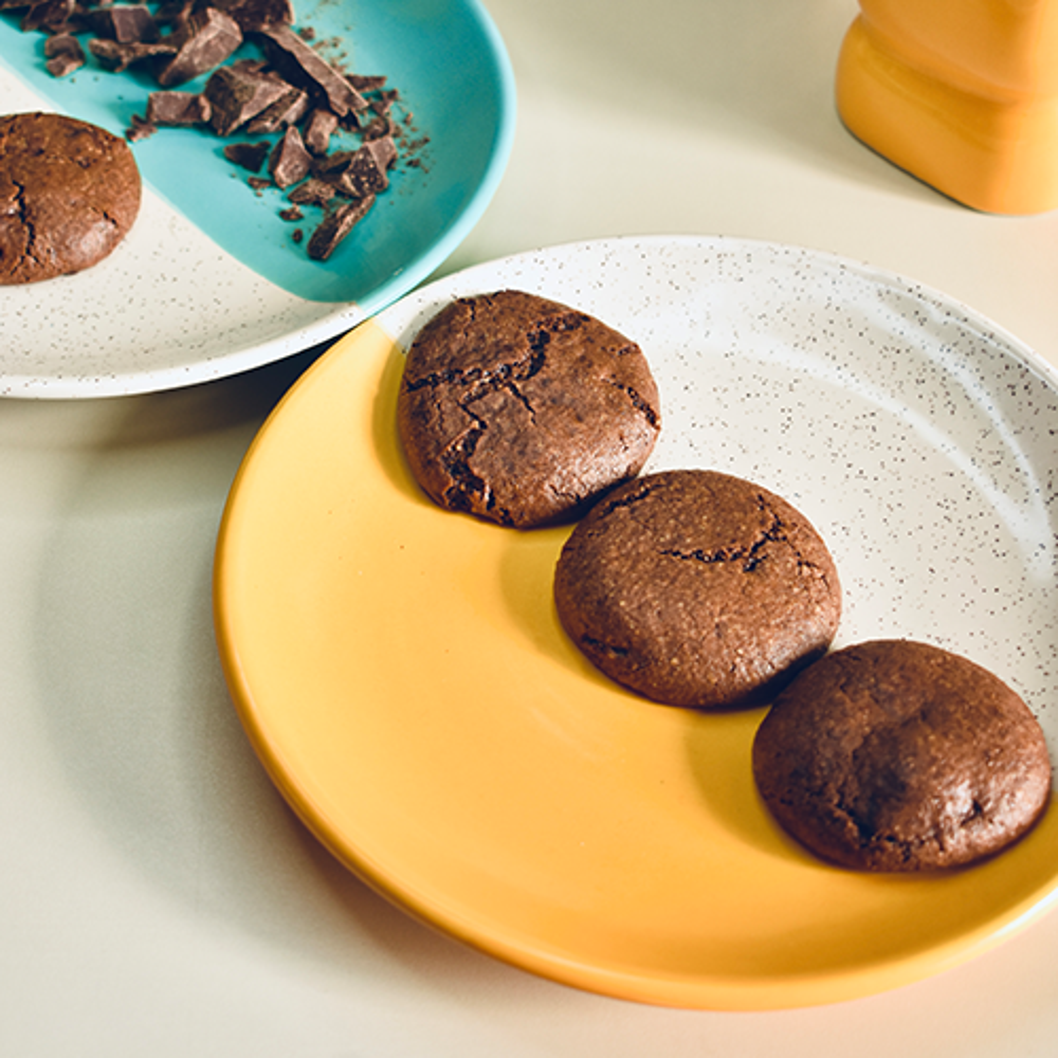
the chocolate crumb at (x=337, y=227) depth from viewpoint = 0.38 m
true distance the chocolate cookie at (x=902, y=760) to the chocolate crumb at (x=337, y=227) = 0.20 m
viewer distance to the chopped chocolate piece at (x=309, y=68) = 0.42 m
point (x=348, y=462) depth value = 0.33 m
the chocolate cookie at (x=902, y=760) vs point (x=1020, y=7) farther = point (x=1020, y=7)
